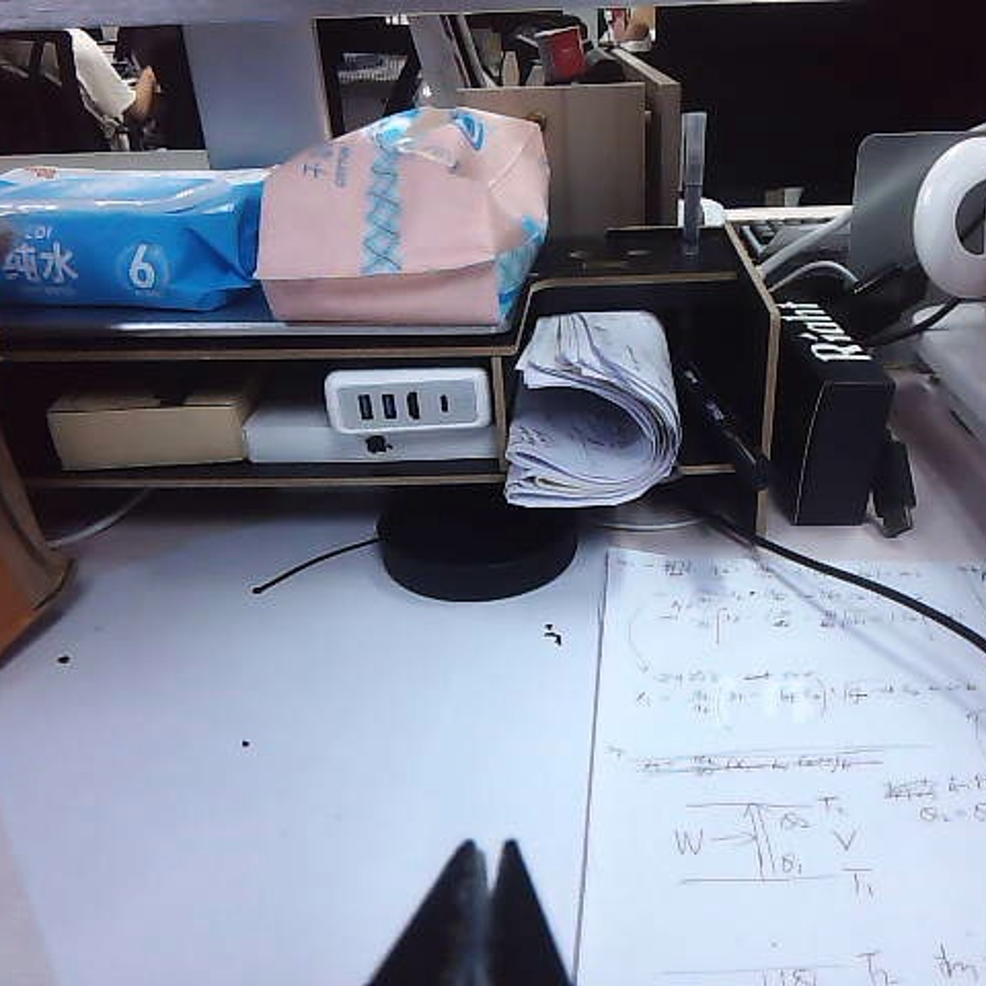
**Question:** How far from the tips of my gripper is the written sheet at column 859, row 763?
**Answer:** 27.1 cm

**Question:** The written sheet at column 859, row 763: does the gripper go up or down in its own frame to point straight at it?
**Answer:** down

